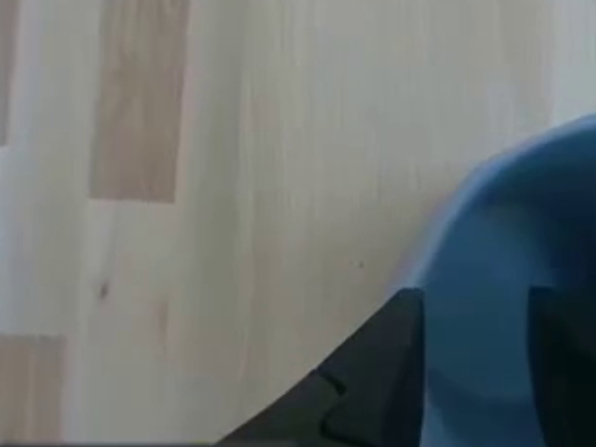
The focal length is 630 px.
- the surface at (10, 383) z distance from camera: 36.6 cm
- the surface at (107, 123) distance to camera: 36.7 cm
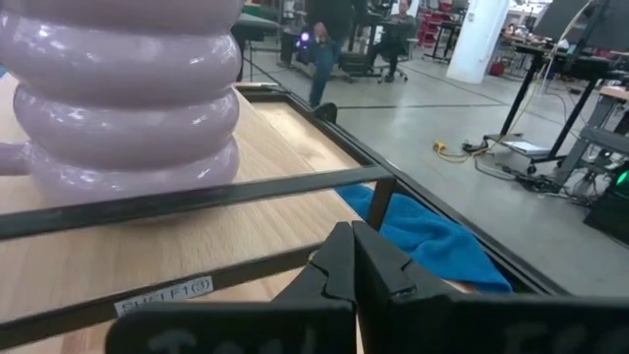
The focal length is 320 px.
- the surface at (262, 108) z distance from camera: 75.7 cm
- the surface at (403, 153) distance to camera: 293.9 cm
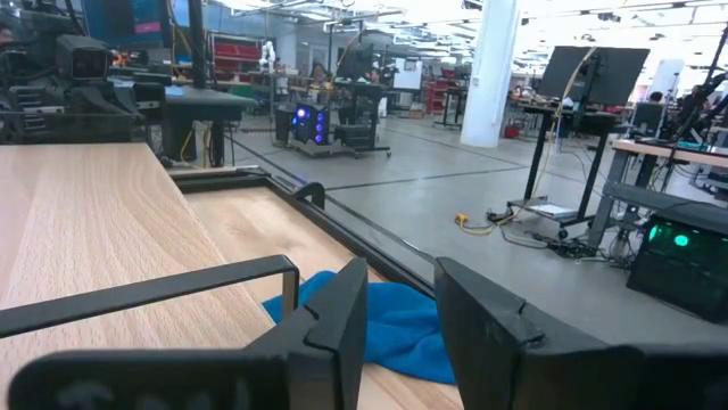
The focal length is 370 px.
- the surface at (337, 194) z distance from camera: 366.2 cm
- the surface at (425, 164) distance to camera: 499.0 cm
